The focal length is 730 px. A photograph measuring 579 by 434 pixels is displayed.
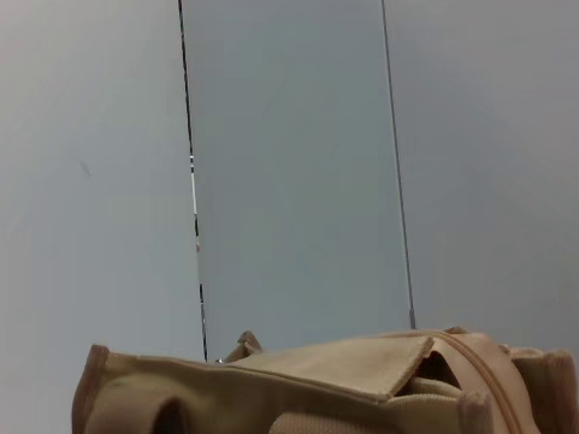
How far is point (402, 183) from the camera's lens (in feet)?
2.523

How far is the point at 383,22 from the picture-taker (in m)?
0.776

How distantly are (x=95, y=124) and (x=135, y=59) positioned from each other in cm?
11.5

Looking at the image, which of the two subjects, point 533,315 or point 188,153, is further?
point 188,153

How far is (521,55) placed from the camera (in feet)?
2.143

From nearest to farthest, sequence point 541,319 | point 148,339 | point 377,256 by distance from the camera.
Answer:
point 541,319
point 377,256
point 148,339

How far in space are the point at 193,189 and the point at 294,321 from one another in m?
0.271

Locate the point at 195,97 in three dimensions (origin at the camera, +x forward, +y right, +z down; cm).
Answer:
(105.2, -13.6, -17.3)

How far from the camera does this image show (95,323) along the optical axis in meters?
0.954

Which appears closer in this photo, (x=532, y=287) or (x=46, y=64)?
(x=532, y=287)

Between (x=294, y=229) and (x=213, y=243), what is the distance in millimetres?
177

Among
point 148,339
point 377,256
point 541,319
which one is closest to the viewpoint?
point 541,319

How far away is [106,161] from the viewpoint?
38.59 inches

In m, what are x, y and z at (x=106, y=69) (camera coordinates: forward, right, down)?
(0.992, -0.250, -0.202)

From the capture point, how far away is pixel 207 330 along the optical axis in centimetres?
105.6

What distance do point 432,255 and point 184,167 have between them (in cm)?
44.7

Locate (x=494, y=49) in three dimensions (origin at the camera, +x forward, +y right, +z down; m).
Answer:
(0.675, 0.187, -0.153)

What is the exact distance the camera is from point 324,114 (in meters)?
0.851

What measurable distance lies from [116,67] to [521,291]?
2.042ft

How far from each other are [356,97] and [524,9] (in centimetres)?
21.3

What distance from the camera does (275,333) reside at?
3.074 ft

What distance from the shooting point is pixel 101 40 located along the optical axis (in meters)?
0.990

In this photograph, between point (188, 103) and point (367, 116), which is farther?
point (188, 103)
